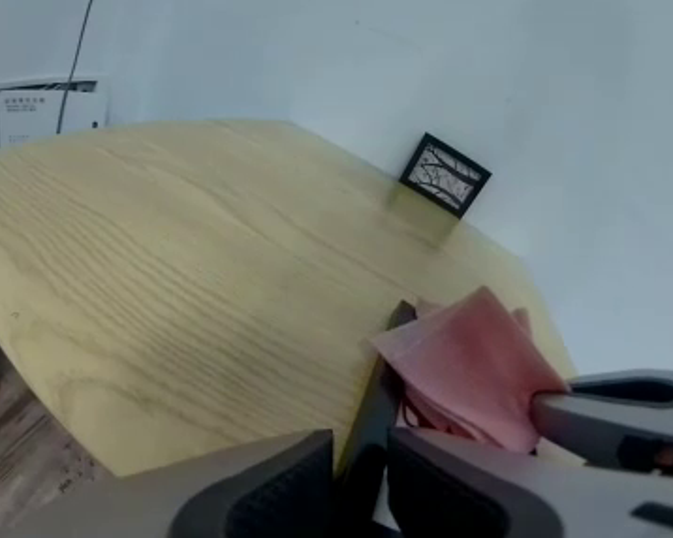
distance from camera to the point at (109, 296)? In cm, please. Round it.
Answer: I'd estimate 12cm.
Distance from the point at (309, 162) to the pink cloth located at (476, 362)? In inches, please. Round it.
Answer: I get 14in.
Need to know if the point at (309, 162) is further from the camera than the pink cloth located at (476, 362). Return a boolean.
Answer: true
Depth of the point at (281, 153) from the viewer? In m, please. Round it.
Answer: Depth: 0.38m.
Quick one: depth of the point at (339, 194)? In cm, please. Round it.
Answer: Close to 34cm.
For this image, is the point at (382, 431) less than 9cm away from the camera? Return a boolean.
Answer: false
